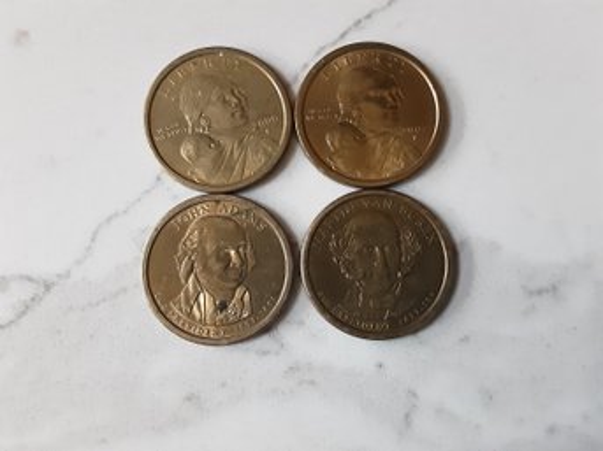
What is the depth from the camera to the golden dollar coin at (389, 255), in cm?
8.5
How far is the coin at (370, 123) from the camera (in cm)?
8.7
